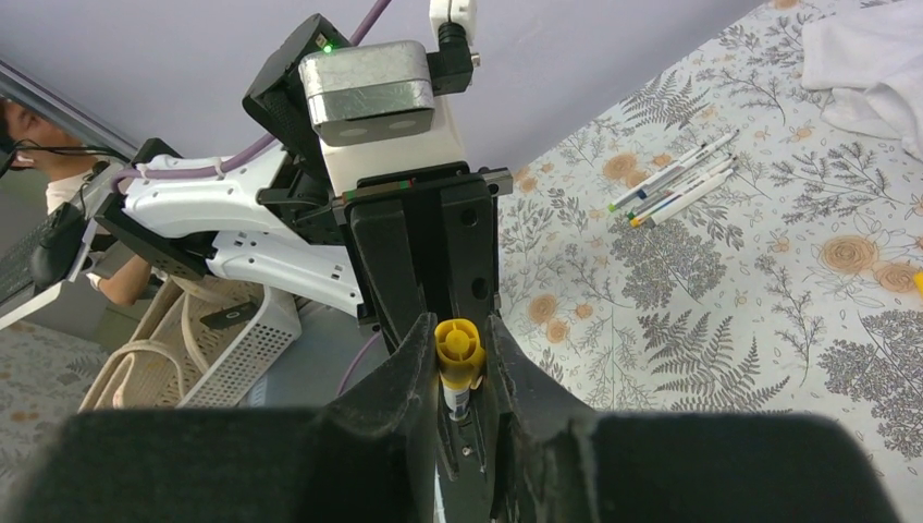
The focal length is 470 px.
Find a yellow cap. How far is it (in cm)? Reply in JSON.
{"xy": [459, 349], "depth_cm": 12.4}
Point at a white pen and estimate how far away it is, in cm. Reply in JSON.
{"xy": [667, 211], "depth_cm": 53.9}
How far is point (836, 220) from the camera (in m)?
0.435
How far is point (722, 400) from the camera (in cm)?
41.5
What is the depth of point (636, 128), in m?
0.647
